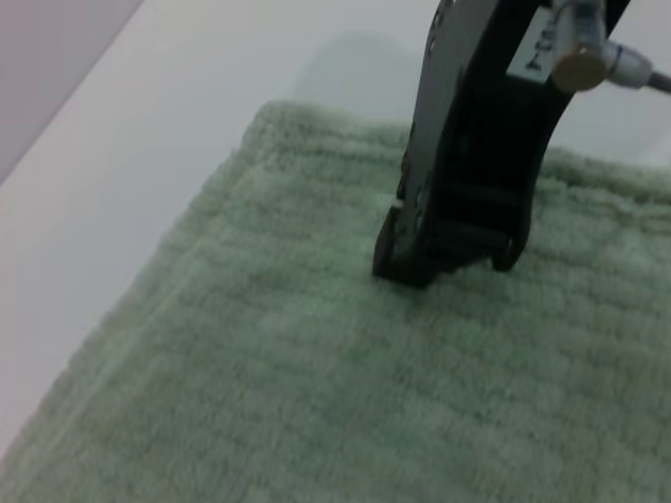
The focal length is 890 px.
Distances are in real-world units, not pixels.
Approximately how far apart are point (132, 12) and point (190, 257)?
165 mm

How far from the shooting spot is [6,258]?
35.7cm

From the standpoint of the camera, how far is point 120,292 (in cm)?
32.1

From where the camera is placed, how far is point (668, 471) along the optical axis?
213 mm

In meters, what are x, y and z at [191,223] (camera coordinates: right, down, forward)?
(-0.053, -0.010, 0.327)

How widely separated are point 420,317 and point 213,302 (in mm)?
75

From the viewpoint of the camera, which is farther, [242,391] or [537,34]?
[242,391]

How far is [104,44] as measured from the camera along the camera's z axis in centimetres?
41.8

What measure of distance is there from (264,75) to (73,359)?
5.40 inches

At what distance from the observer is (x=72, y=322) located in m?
0.321

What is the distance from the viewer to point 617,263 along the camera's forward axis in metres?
0.251

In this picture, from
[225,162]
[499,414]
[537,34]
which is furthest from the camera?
[225,162]

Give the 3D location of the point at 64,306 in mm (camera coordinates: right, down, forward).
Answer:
(-100, 20, 327)

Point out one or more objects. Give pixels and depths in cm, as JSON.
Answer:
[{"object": "towel", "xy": [387, 464], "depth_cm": 24.0}]

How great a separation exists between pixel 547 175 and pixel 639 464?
98 mm

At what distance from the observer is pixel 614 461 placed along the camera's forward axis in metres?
0.219

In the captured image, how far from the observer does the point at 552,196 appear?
274mm

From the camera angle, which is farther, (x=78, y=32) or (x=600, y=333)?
(x=78, y=32)
